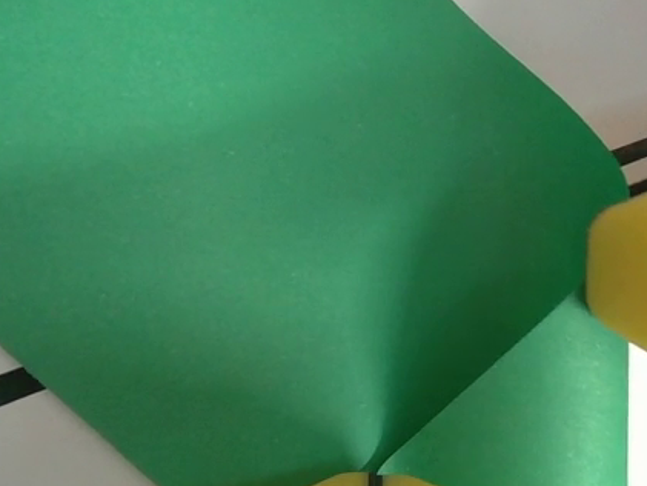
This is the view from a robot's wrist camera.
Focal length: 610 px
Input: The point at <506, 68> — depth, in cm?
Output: Around 11.5 cm.
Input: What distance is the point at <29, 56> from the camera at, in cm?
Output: Maybe 8.6 cm.
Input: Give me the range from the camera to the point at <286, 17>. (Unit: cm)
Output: Maybe 10.0 cm.
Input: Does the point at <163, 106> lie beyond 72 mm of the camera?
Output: Yes
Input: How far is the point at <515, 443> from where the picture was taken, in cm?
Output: About 10.2 cm from the camera.
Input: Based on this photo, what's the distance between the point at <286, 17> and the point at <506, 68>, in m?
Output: I get 0.043 m.
